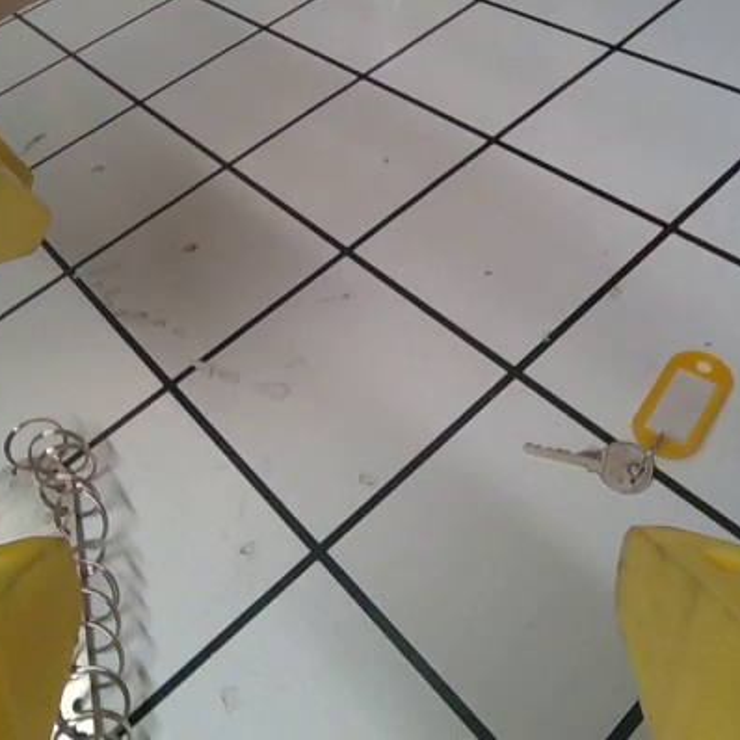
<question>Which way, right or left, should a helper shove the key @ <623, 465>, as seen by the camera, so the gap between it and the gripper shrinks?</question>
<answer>left</answer>
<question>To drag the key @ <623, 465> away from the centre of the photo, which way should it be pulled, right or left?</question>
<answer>right</answer>
